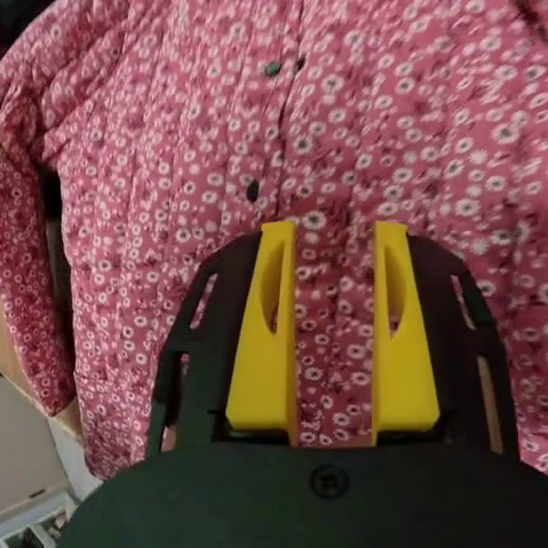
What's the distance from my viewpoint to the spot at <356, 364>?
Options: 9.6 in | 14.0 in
9.6 in

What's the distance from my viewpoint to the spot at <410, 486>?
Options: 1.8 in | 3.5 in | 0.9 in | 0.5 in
1.8 in

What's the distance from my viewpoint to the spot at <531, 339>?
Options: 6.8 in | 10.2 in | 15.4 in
6.8 in

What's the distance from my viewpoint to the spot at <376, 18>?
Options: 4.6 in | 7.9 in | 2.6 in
7.9 in

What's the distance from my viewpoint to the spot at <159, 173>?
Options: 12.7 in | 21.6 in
12.7 in

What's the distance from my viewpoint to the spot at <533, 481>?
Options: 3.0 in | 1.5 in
1.5 in

